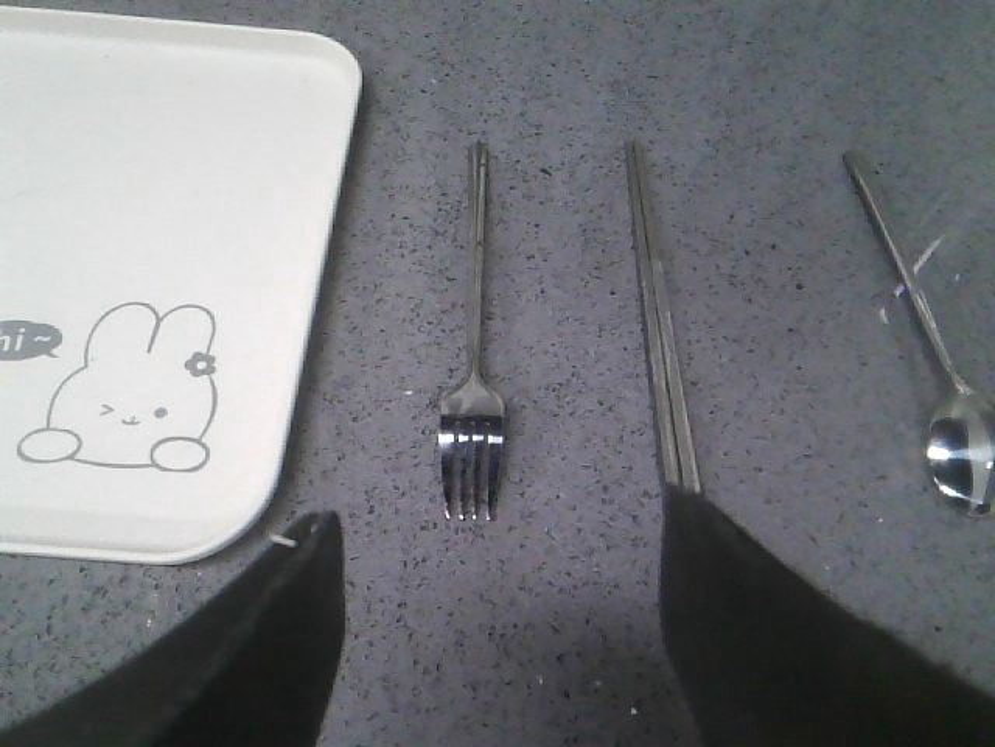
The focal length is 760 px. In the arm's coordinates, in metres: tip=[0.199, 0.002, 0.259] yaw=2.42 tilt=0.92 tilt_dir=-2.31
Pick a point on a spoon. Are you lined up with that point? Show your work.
Spoon: pixel (961, 427)
Where the gripper would land, going straight down: (504, 712)
Offset right in the picture ≈ 0.177 m
Offset up in the picture ≈ 0.097 m
Picture right, in the arm's axes = (cos(yaw), sin(yaw)) = (cos(2.42), sin(2.42)) = (-0.751, 0.661)
Picture up, in the arm's axes = (-sin(yaw), cos(yaw)) = (-0.661, -0.751)
Move = offset right × picture right + offset up × picture up = 0.177 × (-0.751, 0.661) + 0.097 × (-0.661, -0.751) = (-0.197, 0.044) m
Target = tip + move = (0.199, 0.002) + (-0.197, 0.044) = (0.002, 0.046) m
Distance to move = √((-0.197)² + 0.044²) = 0.202 m
Lined up (within 0.02 m)? 0.202 ≥ 0.02, so no
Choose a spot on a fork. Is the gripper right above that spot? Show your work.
Fork: pixel (471, 428)
Where the gripper would land, going straight down: (504, 712)
Offset right in the picture ≈ -0.009 m
Offset up in the picture ≈ 0.096 m
Picture right, in the arm's axes = (cos(yaw), sin(yaw)) = (cos(2.42), sin(2.42)) = (-0.751, 0.661)
Picture up, in the arm's axes = (-sin(yaw), cos(yaw)) = (-0.661, -0.751)
Move = offset right × picture right + offset up × picture up = -0.009 × (-0.751, 0.661) + 0.096 × (-0.661, -0.751) = (-0.057, -0.078) m
Target = tip + move = (0.199, 0.002) + (-0.057, -0.078) = (0.142, -0.076) m
Distance to move = √((-0.057)² + (-0.078)²) = 0.097 m
Lined up (within 0.02 m)? 0.097 ≥ 0.02, so no
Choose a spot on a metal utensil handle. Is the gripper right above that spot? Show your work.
Metal utensil handle: pixel (858, 167)
Where the gripper would land, going straight down: (504, 712)
Offset right in the picture ≈ 0.178 m
Offset up in the picture ≈ 0.239 m
Picture right, in the arm's axes = (cos(yaw), sin(yaw)) = (cos(2.42), sin(2.42)) = (-0.751, 0.661)
Picture up, in the arm's axes = (-sin(yaw), cos(yaw)) = (-0.661, -0.751)
Move = offset right × picture right + offset up × picture up = 0.178 × (-0.751, 0.661) + 0.239 × (-0.661, -0.751) = (-0.292, -0.062) m
Target = tip + move = (0.199, 0.002) + (-0.292, -0.062) = (-0.093, -0.060) m
Distance to move = √((-0.292)² + (-0.062)²) = 0.299 m
Lined up (within 0.02 m)? 0.299 ≥ 0.02, so no
